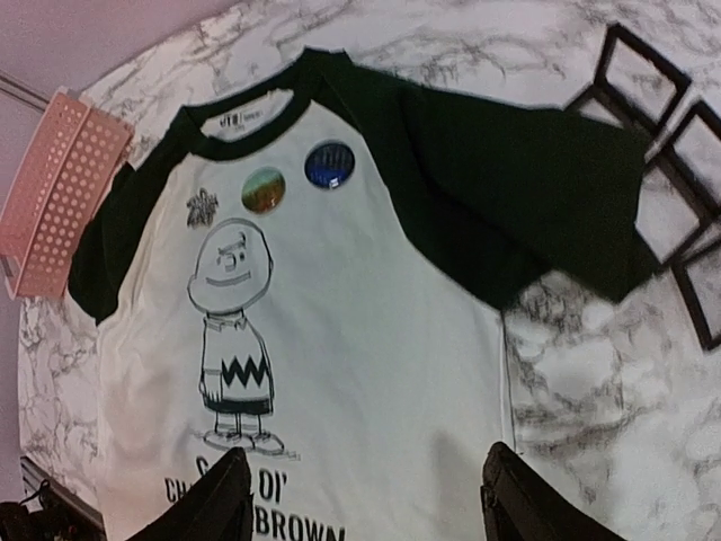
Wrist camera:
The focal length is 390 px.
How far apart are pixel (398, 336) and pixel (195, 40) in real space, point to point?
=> about 48.9 centimeters
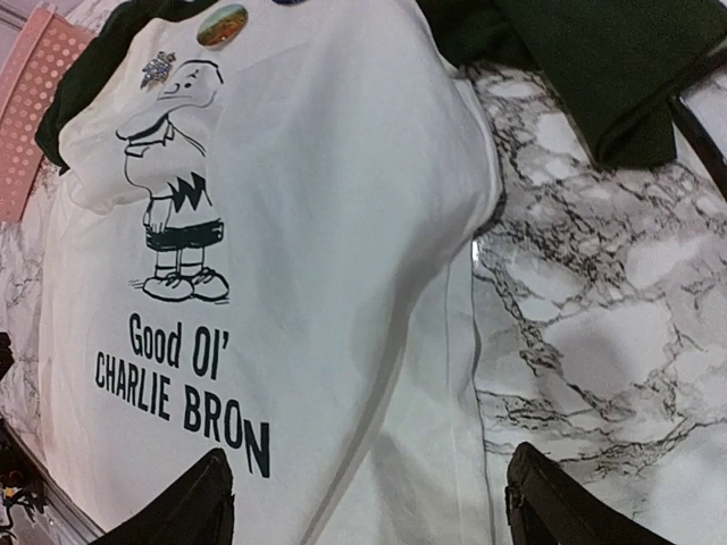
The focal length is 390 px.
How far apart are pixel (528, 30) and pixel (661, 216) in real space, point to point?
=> about 10.4 centimeters
